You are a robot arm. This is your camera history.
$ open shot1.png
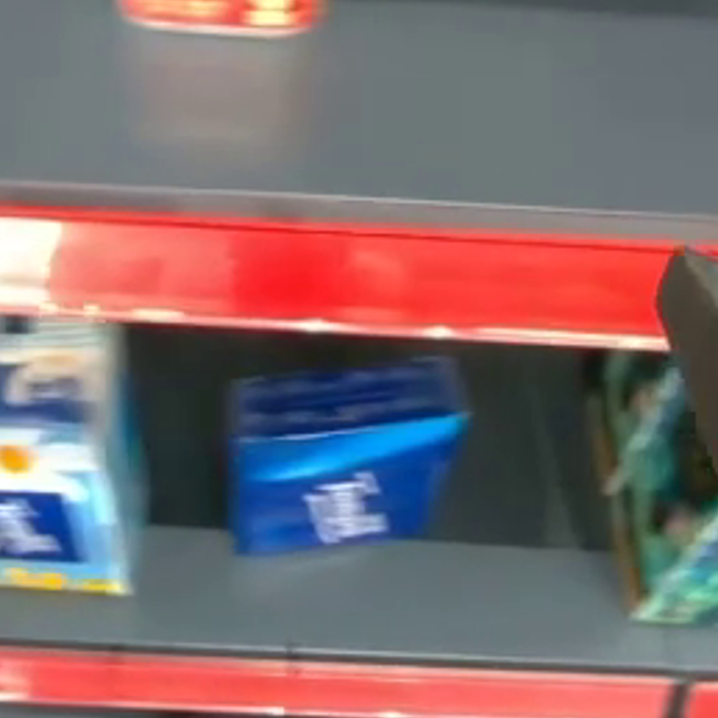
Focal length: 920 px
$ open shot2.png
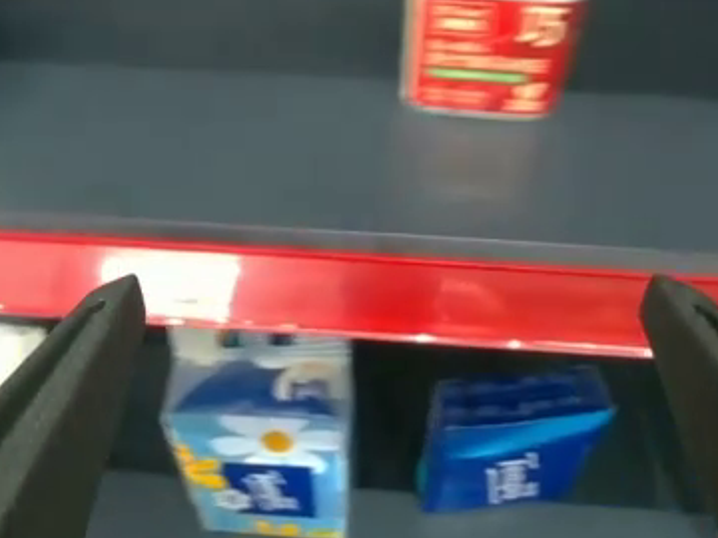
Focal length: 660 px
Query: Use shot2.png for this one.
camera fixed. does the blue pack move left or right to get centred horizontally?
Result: left
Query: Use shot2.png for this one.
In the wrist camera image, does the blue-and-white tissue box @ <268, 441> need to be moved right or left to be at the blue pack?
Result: right
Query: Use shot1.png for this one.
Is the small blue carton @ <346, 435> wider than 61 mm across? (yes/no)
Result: yes
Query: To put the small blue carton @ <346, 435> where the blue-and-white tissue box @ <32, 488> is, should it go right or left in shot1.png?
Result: left
